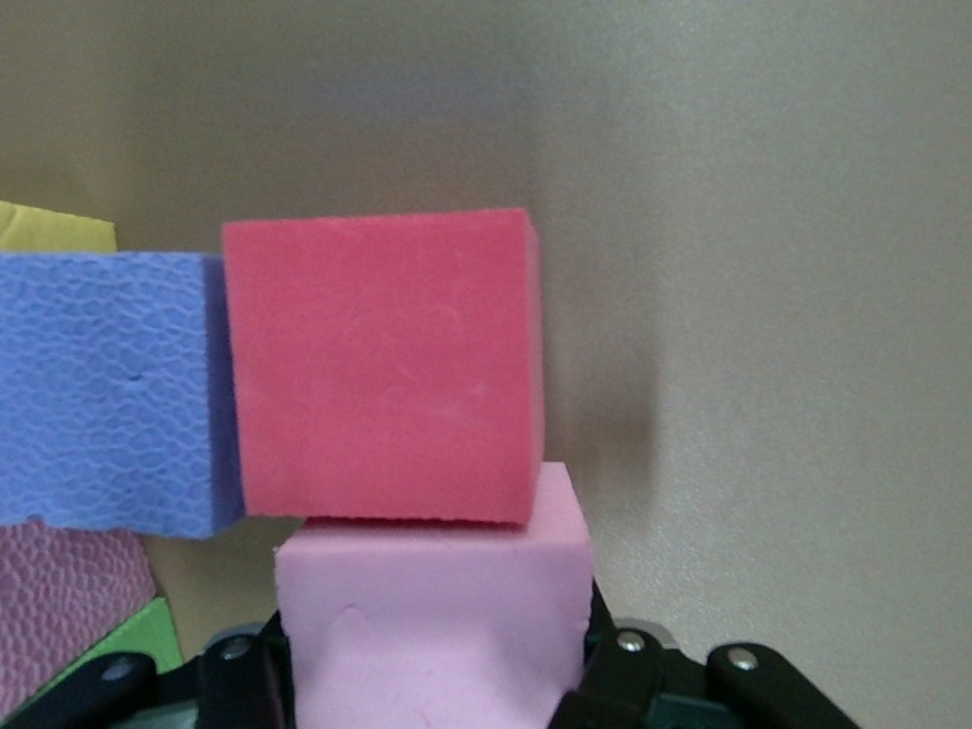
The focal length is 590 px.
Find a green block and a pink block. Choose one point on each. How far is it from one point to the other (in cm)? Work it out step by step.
Green block: pixel (142, 637), depth ≈ 17.7 cm
Pink block: pixel (435, 608), depth ≈ 11.5 cm
Gap across the image ≈ 10.1 cm
Depth gap = 17.7 - 11.5 = 6.2 cm
Distance = sqrt(gap across the image^2 + depth gap^2) = sqrt(10.1^2 + 6.2^2) = 11.9 cm
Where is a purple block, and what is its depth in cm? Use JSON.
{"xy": [105, 395], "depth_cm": 11.5}
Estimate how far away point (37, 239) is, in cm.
15.0
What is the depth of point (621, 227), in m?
0.161
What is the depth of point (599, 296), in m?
0.164
